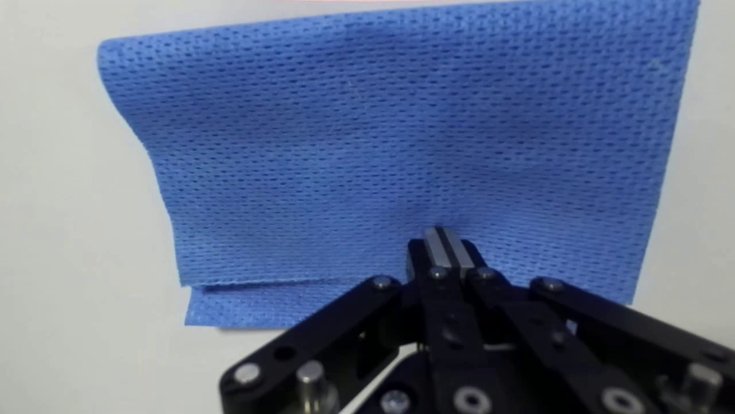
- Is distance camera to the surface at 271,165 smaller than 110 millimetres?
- no
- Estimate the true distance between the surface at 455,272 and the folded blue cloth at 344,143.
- 6.0 centimetres
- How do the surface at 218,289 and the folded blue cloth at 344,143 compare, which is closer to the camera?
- the folded blue cloth at 344,143
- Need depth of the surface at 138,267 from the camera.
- 21.0 centimetres
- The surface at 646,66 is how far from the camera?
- 13.1 centimetres
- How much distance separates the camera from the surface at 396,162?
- 15.6 centimetres
